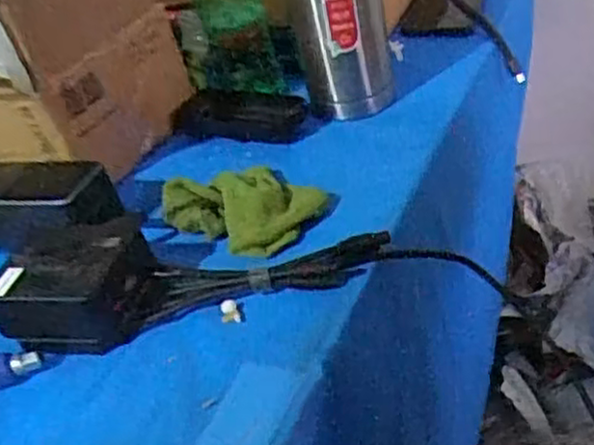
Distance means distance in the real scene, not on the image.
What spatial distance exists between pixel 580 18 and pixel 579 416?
51.2 cm

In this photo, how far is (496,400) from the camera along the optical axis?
3.086 feet

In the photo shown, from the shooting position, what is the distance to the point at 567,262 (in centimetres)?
95.5

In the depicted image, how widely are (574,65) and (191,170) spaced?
53.4 centimetres

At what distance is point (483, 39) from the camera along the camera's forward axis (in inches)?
27.67

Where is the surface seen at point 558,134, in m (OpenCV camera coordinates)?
(0.353, -0.119, 0.949)

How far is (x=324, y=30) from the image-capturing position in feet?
1.987

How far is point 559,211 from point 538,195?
0.054m

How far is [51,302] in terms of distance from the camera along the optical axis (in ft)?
1.587

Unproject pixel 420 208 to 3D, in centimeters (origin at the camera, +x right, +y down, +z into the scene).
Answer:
(12.6, -1.3, 72.6)

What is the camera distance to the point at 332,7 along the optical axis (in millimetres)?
595

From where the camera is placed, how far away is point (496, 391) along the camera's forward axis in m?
0.943

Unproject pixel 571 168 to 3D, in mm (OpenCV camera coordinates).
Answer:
(378, -76, 965)

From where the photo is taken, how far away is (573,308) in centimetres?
96.2

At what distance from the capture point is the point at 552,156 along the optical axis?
3.181ft

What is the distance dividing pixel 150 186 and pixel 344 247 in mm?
219
